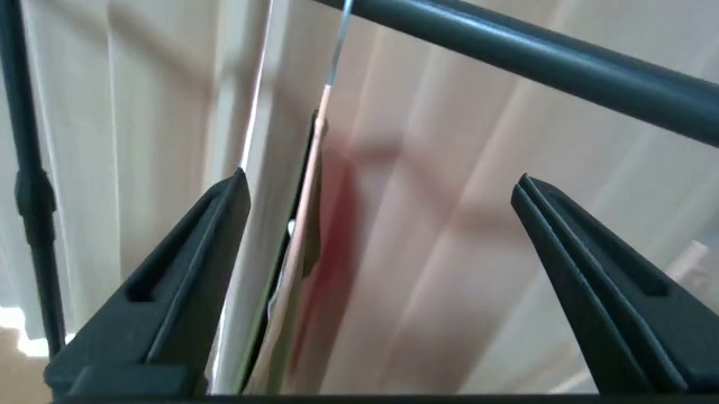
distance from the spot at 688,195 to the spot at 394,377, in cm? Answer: Estimated: 44.6 centimeters.
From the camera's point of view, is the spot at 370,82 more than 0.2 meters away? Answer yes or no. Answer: yes
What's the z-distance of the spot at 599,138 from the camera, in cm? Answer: Depth: 32.0 centimeters.
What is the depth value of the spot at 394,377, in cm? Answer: 56.8 centimeters, roughly.
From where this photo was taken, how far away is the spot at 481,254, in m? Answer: It's about 0.404 meters away.
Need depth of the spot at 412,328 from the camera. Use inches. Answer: 19.7 inches or so.
